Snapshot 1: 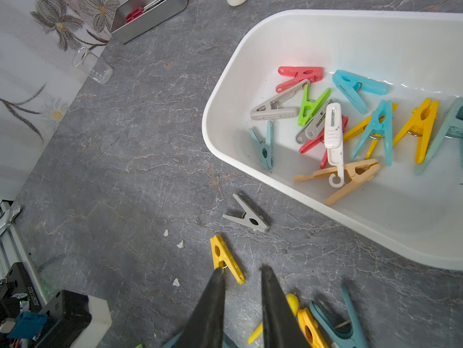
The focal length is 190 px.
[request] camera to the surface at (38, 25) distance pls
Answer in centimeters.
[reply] 46.3 centimetres.
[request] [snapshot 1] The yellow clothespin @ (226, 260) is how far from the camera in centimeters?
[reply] 21.5 centimetres.
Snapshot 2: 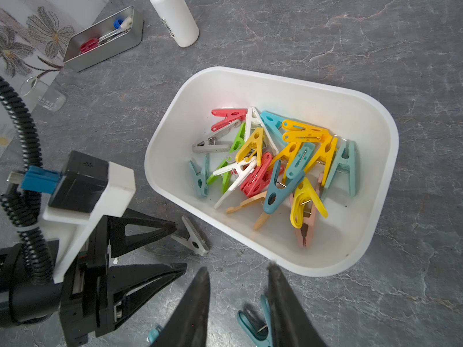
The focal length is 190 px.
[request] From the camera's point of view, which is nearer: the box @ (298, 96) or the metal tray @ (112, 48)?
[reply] The box.
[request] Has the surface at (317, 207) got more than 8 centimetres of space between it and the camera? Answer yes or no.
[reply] Yes.
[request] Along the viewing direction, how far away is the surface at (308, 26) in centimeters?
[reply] 30.5 centimetres.
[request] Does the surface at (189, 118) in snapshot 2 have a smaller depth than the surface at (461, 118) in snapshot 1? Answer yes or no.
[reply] No.
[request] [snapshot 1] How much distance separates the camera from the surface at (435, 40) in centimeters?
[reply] 14.7 centimetres.
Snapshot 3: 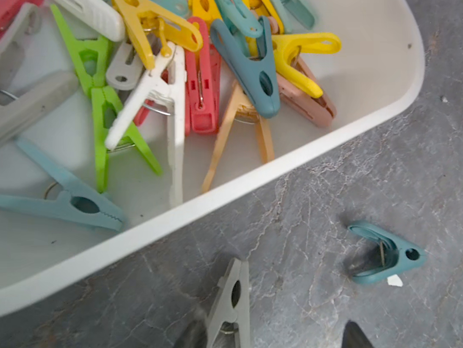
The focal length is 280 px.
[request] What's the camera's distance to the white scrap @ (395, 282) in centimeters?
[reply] 17.3 centimetres.
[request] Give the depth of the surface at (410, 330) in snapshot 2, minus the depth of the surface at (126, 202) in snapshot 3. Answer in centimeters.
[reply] 2.5 centimetres.
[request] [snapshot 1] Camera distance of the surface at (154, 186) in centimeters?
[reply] 30.9 centimetres.
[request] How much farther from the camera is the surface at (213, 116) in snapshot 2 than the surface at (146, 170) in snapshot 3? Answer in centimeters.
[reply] 14.8 centimetres.
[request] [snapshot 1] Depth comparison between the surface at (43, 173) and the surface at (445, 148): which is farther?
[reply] The surface at (43, 173).
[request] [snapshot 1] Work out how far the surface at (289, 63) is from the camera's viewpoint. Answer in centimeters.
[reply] 24.4 centimetres.
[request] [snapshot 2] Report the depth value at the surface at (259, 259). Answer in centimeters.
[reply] 22.7 centimetres.
